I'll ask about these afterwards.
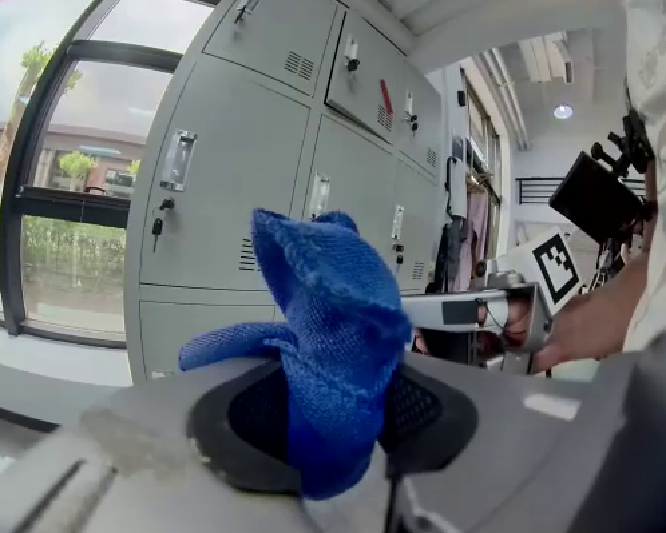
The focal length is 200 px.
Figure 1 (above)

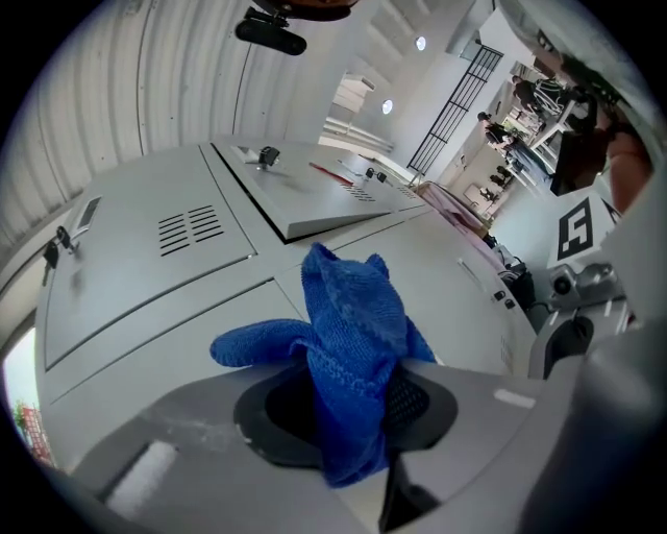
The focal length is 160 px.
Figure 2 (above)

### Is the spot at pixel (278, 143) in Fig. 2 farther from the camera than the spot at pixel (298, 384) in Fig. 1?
yes

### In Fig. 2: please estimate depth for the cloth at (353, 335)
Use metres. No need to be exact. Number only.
0.07

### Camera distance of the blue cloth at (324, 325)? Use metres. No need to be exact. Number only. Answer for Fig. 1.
0.08

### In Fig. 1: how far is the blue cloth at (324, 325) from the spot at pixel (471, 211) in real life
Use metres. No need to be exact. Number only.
1.52

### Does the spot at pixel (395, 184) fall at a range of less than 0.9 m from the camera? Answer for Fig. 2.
yes

